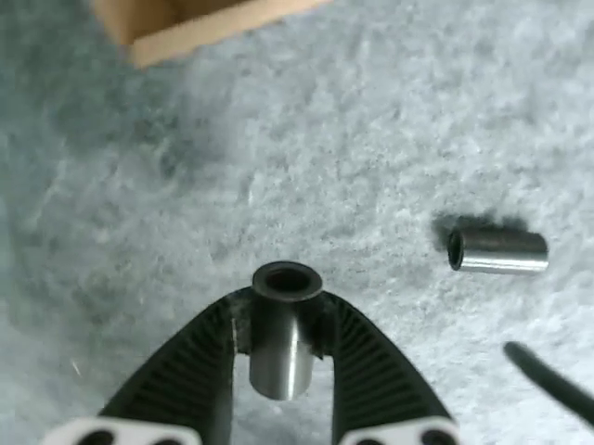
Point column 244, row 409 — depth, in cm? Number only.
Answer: 22.8
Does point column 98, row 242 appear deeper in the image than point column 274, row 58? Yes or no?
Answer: Yes.
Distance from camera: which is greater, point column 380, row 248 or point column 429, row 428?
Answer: point column 380, row 248
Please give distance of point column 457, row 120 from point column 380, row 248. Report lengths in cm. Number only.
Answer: 6.1
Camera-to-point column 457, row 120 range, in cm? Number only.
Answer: 15.7
